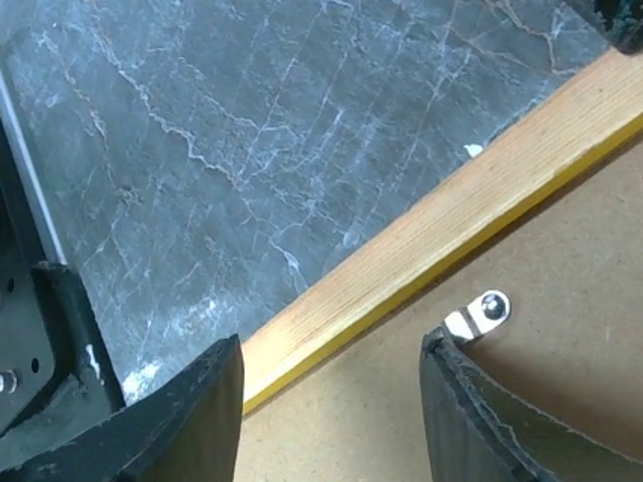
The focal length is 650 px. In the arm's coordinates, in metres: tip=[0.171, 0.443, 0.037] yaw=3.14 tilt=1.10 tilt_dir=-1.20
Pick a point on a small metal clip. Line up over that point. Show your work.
Small metal clip: at (485, 313)
Where the gripper would land: (375, 351)
Gap right in the image ≈ 0.030 m
Gap up in the image ≈ 0.009 m
Image right, in the arm's axes = (cos(yaw), sin(yaw)) = (cos(3.14), sin(3.14)) = (-1.000, 0.002)
Image up, in the arm's axes = (-sin(yaw), cos(yaw)) = (-0.002, -1.000)
Move = gap right * image right + gap up * image up = 0.030 * (-1.000, 0.002) + 0.009 * (-0.002, -1.000) = (-0.030, -0.009) m
New position = tip + move = (0.171, 0.443) + (-0.030, -0.009) = (0.141, 0.434) m
Distance to move = sqrt((-0.030)^2 + (-0.009)^2) = 0.031 m
Lined up to begin with (within 0.02 m)? 0.031 >= 0.02, so no
